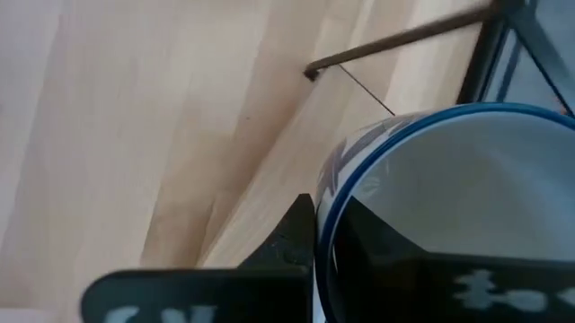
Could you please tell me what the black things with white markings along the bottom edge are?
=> They appear to be the fingers of the gripper.
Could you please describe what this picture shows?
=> A black gripper is at the rim of a white cup-like vessel with a blue edge, above a light wooden surface, with a thin dark rod and other dark parts near the top right.
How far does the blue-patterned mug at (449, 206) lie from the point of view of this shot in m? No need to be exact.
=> 0.12 metres.
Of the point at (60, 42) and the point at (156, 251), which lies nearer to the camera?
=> The point at (60, 42).
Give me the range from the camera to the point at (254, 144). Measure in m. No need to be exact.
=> 0.26 metres.
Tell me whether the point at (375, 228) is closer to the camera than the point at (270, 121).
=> Yes.
